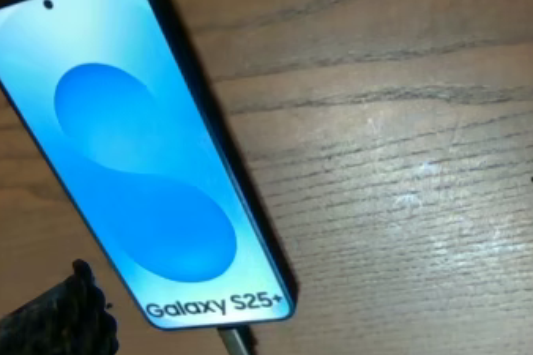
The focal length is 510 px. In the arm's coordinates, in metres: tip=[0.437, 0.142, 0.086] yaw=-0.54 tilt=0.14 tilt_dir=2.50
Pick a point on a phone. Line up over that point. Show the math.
Phone: pixel (84, 46)
Spot straight below the gripper: (382, 108)
Gap right in the picture: about -0.100 m
Gap up in the picture: about 0.021 m
Picture right, in the arm's axes = (cos(yaw), sin(yaw)) = (cos(-0.54), sin(-0.54)) = (0.858, -0.514)
Picture up, in the arm's axes = (-sin(yaw), cos(yaw)) = (0.514, 0.858)
Move = gap right * picture right + gap up * picture up = -0.100 * (0.858, -0.514) + 0.021 * (0.514, 0.858) = (-0.075, 0.069) m
Goal = tip + move = (0.437, 0.142) + (-0.075, 0.069) = (0.362, 0.211) m
Distance to move = sqrt((-0.075)^2 + 0.069^2) = 0.102 m
Lined up before moving (within 0.02 m)? 0.102 >= 0.02, so no
